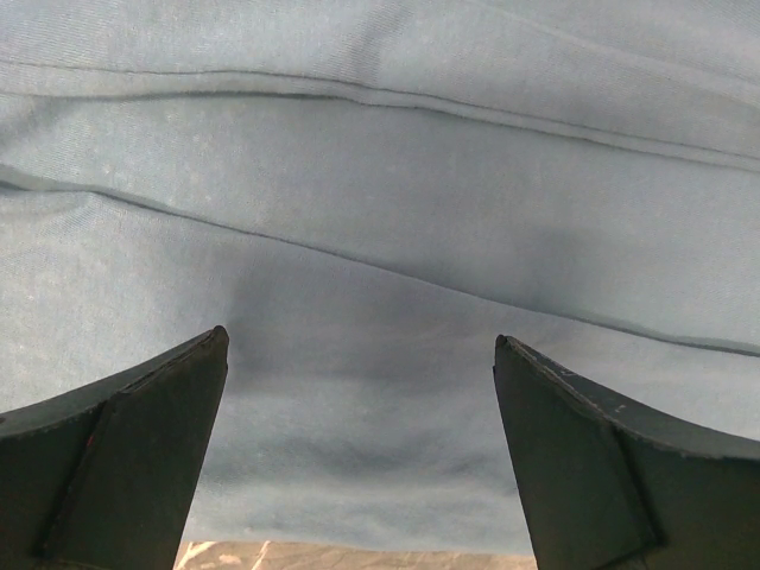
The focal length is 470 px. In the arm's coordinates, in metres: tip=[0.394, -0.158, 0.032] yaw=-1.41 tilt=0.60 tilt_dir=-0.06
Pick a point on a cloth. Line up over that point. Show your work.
Cloth: at (371, 187)
Going straight down, the gripper lands at: (354, 322)
Offset right in the picture ~ 0.006 m
Offset up in the picture ~ 0.048 m
Picture right, in the arm's axes = (cos(yaw), sin(yaw)) = (cos(-1.41), sin(-1.41)) = (0.160, -0.987)
Picture up, in the arm's axes = (-sin(yaw), cos(yaw)) = (0.987, 0.160)
Move = offset right * picture right + offset up * picture up = 0.006 * (0.160, -0.987) + 0.048 * (0.987, 0.160) = (0.048, 0.002) m
Goal = tip + move = (0.394, -0.158) + (0.048, 0.002) = (0.442, -0.156) m
Distance to move = sqrt(0.048**2 + 0.002**2) = 0.048 m
Lined up before the move (within 0.02 m)? 0.048 >= 0.02, so no
